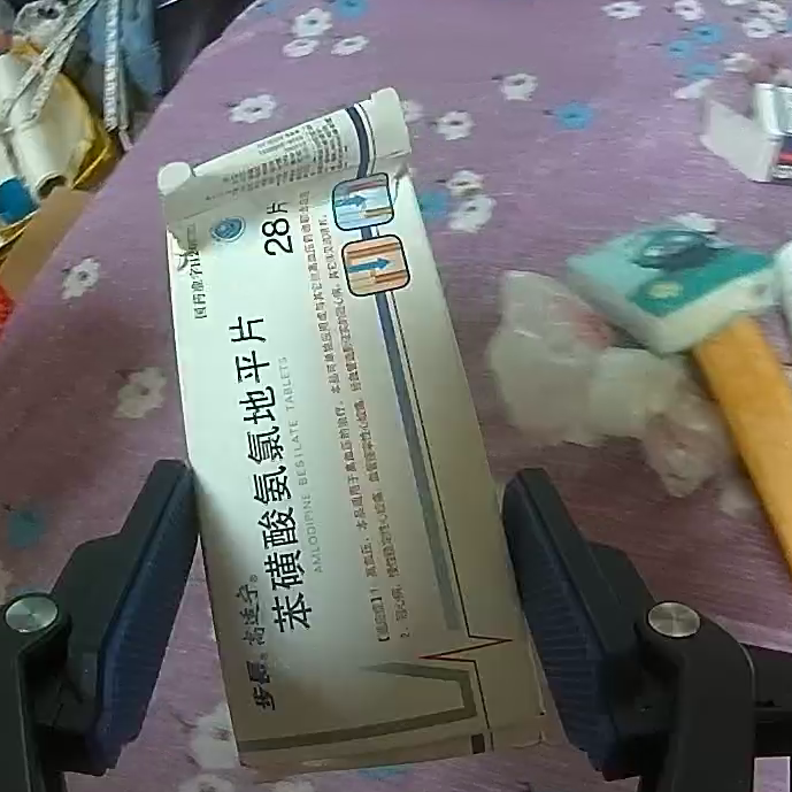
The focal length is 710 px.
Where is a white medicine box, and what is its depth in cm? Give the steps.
Location: (348, 422)
Edges: (195, 476), (474, 412)
Size in pixels = sqrt((474 - 195)**2 + (476 - 412)**2) = 286 px
Actual size ~ 4.9 cm
Distance = focal length * actual size / size in pixels = 710 * 4.9 / 286 = 12.2 cm
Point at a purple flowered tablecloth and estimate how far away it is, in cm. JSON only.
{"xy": [647, 54], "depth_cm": 35.6}
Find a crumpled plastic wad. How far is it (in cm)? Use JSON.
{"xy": [590, 376], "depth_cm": 22.2}
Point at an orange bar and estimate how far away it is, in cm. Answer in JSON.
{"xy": [785, 456], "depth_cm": 18.2}
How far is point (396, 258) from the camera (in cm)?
12.9
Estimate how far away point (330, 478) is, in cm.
11.5
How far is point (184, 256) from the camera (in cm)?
13.5
